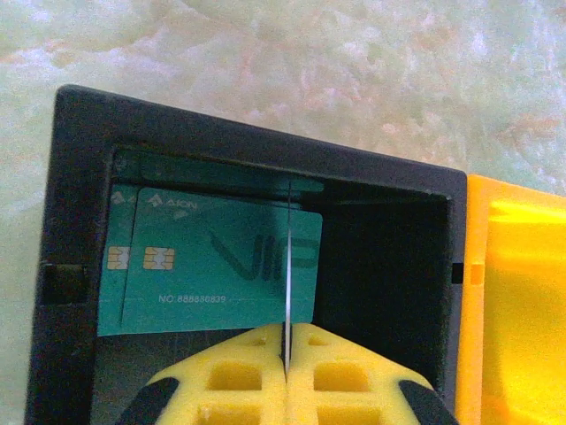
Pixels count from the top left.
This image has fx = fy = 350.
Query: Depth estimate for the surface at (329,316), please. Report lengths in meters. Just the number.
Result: 0.160
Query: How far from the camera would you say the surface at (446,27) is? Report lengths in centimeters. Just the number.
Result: 23.9
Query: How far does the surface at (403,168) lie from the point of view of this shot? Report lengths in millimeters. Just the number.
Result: 103
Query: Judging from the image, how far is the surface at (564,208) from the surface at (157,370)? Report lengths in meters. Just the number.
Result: 0.194
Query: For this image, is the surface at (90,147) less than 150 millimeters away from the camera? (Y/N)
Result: Y
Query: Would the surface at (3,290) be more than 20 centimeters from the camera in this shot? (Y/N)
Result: N
